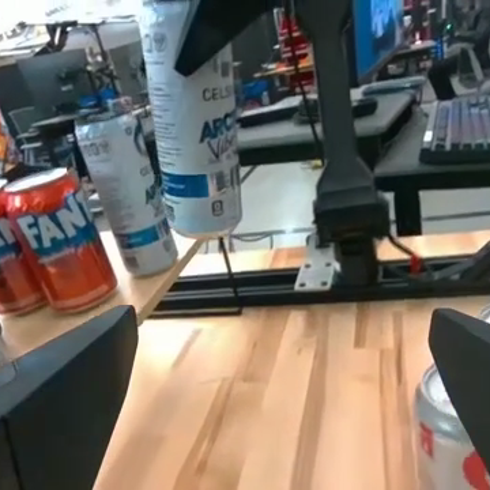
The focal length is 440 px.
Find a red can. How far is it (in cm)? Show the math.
Position in the image: (45, 204)
Endpoints: (25, 254), (95, 227)
Apparent span = √((95 - 25)² + (254 - 227)²) = 75 px
True span ≈ 6.2 cm
Distance = focal length · true span / apparent span = 440 · 6.2 / 75 = 36.4 cm
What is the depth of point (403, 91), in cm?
111.2
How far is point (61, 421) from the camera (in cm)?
7.1
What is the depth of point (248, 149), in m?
0.97
